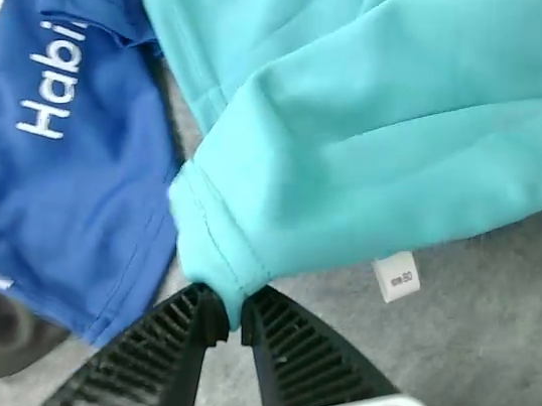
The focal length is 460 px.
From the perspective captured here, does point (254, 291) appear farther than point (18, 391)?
No

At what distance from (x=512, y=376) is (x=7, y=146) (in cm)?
25.4

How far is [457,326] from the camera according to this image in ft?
0.673

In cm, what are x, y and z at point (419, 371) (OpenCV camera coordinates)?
(6.6, 7.5, 20.9)

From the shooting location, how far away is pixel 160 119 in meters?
0.227

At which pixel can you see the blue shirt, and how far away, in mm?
[55, 150], 225 mm

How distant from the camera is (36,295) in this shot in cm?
22.6

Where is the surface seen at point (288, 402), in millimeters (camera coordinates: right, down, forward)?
(3, 36, 83)

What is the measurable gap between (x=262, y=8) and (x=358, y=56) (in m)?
0.065

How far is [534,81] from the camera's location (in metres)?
0.165

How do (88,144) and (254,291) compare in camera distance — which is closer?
(254,291)

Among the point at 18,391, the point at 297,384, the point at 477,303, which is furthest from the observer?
the point at 18,391

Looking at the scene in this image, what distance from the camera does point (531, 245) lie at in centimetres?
20.0

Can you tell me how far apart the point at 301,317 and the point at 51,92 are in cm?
17.2

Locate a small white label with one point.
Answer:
(396, 276)

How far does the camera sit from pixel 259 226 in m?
0.126

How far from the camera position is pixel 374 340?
0.212 metres

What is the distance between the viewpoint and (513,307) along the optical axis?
201mm

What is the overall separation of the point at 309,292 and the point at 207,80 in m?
0.109
